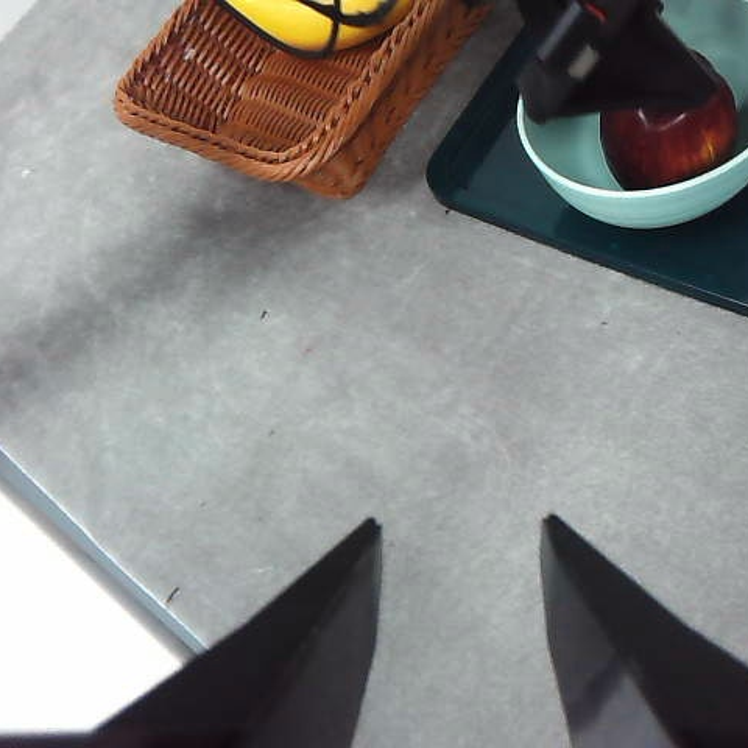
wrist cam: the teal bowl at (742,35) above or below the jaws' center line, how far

up: 9.9 cm

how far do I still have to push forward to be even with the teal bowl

24.7 cm

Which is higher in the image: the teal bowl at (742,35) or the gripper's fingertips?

the teal bowl at (742,35)

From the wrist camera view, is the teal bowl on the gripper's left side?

no

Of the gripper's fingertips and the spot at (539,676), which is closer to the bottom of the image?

the spot at (539,676)

